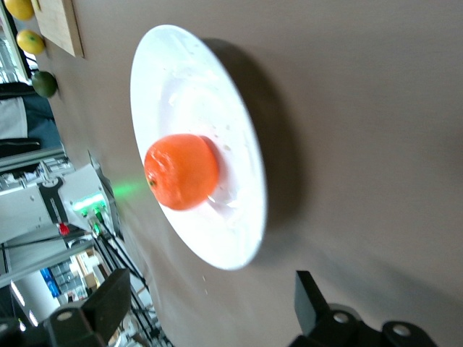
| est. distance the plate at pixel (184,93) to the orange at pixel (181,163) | 3 inches. |
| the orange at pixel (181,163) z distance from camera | 10 inches. |
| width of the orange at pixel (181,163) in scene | 3 inches. |
